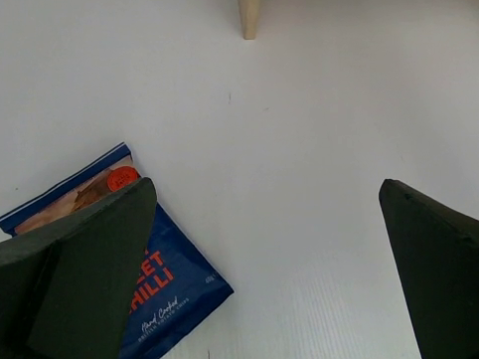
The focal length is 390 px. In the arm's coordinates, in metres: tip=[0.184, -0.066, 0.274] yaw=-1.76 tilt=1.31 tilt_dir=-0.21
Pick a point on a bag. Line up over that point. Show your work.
Bag: at (180, 289)
Where the gripper would land: (245, 270)
Offset right in the image ≈ -0.060 m
Offset up in the image ≈ -0.021 m
Image right, in the arm's axes = (cos(yaw), sin(yaw)) = (cos(-1.76), sin(-1.76)) = (-0.188, -0.982)
Image up, in the arm's axes = (-sin(yaw), cos(yaw)) = (0.982, -0.188)
Move = offset right × image right + offset up × image up = -0.060 × (-0.188, -0.982) + (-0.021) × (0.982, -0.188) = (-0.009, 0.063) m
Target = tip + move = (0.184, -0.066) + (-0.009, 0.063) = (0.175, -0.003) m
Distance to move = √((-0.009)² + 0.063²) = 0.064 m
Lined up already (within 0.02 m)? 0.064 ≥ 0.02, so no
